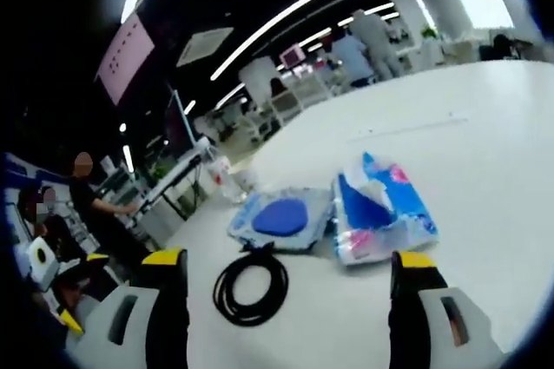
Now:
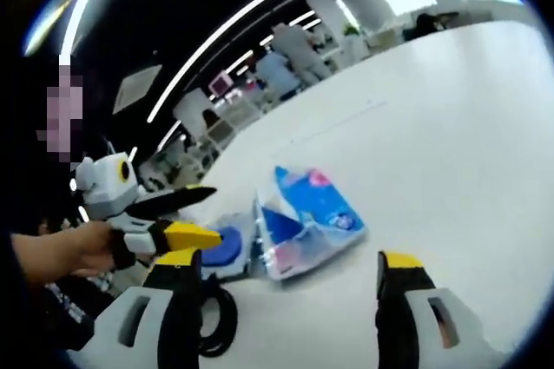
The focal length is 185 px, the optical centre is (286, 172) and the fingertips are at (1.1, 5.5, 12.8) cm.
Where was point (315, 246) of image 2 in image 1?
[397, 239]
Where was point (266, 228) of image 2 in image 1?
[343, 210]
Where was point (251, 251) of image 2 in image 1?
[324, 229]
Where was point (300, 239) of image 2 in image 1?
[387, 229]
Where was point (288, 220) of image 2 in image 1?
[380, 208]
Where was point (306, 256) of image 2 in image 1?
[387, 247]
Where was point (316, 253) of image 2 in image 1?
[396, 246]
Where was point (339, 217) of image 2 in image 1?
[418, 217]
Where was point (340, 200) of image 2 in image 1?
[418, 201]
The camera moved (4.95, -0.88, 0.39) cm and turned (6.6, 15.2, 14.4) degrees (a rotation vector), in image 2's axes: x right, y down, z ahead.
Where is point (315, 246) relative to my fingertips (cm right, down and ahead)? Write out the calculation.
Same point in image 1: (397, 239)
Lens distortion: too large to triangulate
Depth by eye ≈ 14.7 cm
Right of the camera ≈ 2.4 cm
Down from the camera ≈ 6.3 cm
From the fingertips = (right, down, depth) - fingertips = (2.4, 6.3, 14.7) - (1.1, 5.5, 12.8) = (1.3, 0.8, 1.9) cm
Would closing now pinch that exact spot? no
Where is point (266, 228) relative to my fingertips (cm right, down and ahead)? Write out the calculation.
Same point in image 1: (343, 210)
Lens distortion: too large to triangulate
Depth by eye ≈ 21.1 cm
Right of the camera ≈ -2.5 cm
Down from the camera ≈ 6.7 cm
From the fingertips = (right, down, depth) - fingertips = (-2.5, 6.7, 21.1) - (1.1, 5.5, 12.8) = (-3.6, 1.2, 8.3) cm
Would closing now pinch that exact spot? no
